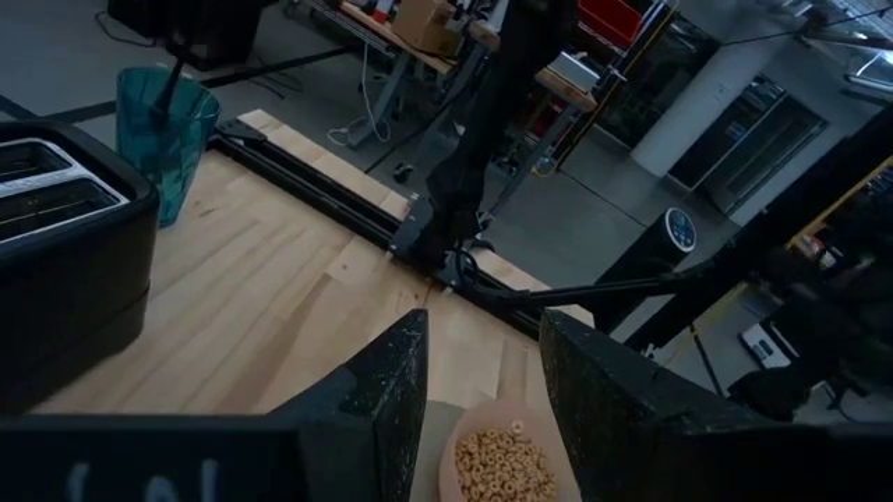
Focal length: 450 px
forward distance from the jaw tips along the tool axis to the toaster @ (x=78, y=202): 0.201 m
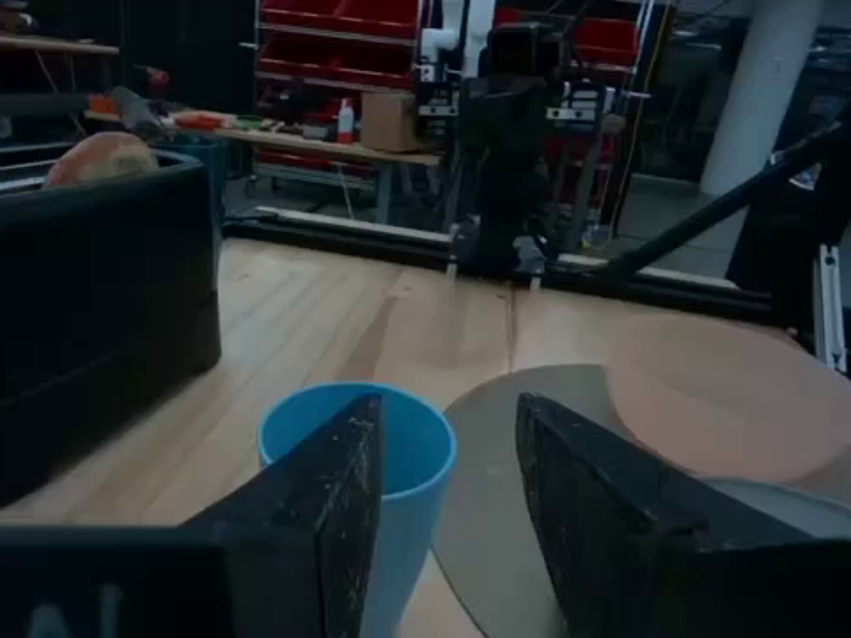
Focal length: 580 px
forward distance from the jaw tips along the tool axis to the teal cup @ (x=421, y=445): 0.123 m
